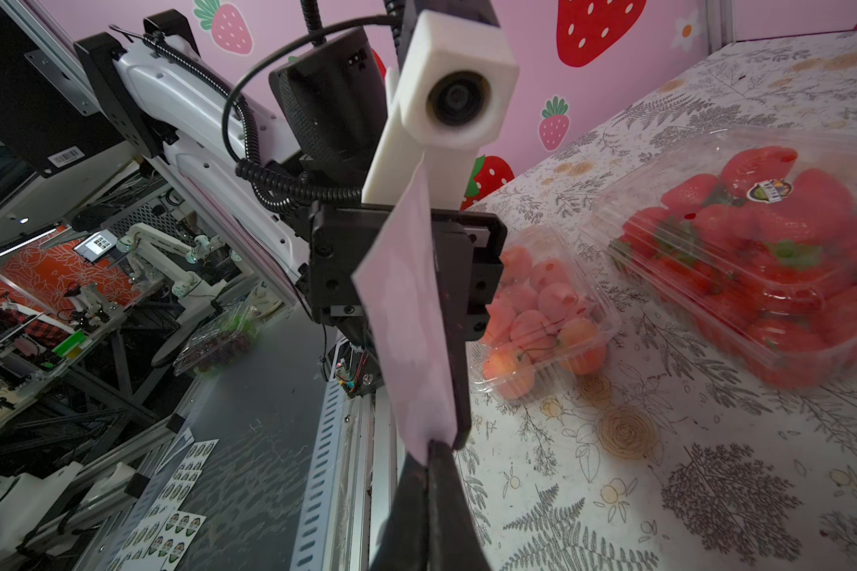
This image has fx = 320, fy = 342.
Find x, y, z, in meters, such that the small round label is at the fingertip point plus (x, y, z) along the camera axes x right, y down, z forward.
(0.229, -0.107, 0.120)
